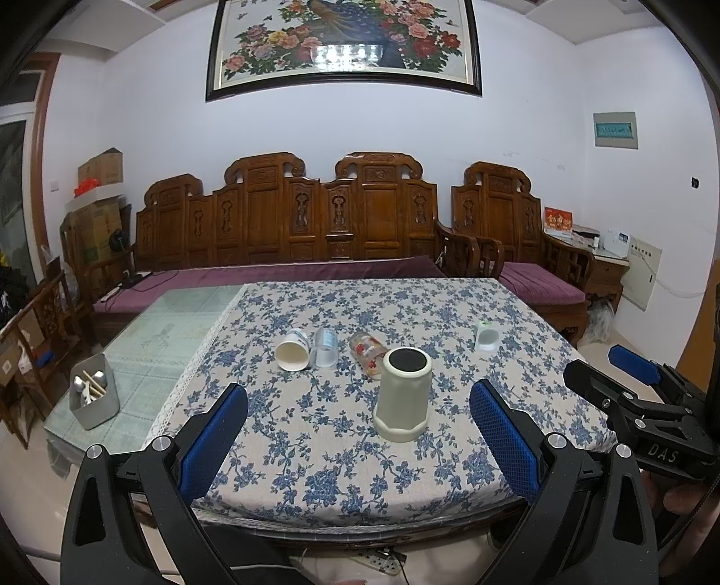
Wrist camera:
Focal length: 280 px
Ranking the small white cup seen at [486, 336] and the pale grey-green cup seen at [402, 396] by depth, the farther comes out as the small white cup.
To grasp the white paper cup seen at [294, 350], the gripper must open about 0.074 m.
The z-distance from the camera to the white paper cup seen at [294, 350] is 0.542 m.
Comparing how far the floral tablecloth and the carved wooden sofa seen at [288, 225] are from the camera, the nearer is the floral tablecloth.
